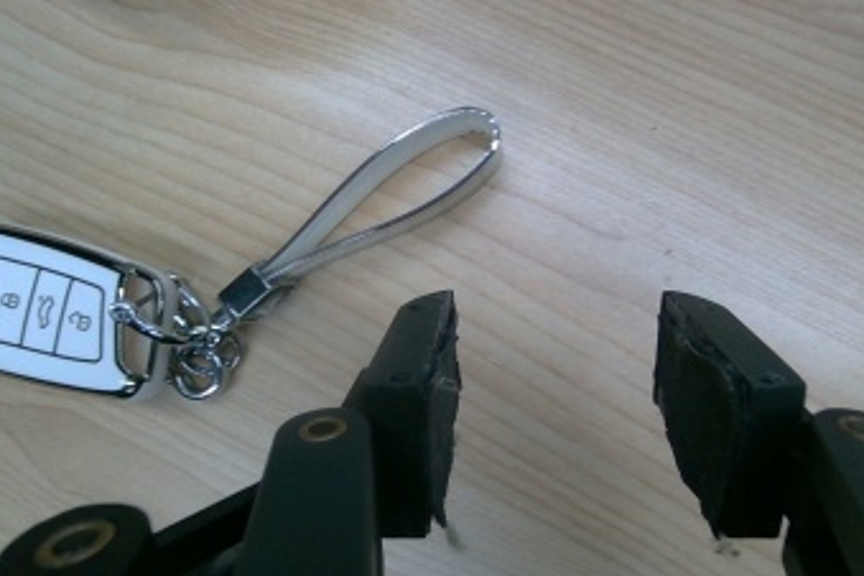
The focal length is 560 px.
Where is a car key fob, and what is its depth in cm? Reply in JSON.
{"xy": [52, 281], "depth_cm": 14.6}
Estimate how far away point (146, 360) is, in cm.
14.7
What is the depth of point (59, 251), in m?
0.15
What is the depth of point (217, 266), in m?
0.16
